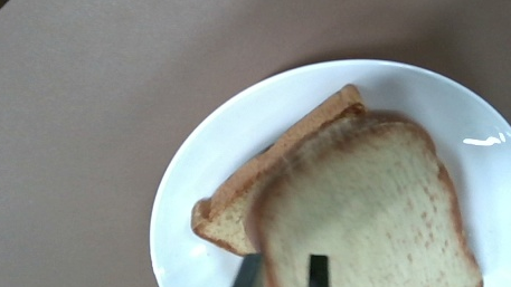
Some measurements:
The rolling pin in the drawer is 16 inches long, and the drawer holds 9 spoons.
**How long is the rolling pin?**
The rolling pin is 16 inches long.

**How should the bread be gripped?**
Gently, so it isn't squashed

**Break down the path from the hand to the plate at (482, 156) into its three gripper-frame parts. Roughly is fine. Spell it out.**
Right ten centimetres; up three centimetres; forward eight centimetres.

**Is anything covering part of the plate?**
Yes, slices of bread

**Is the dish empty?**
No, it has food on it

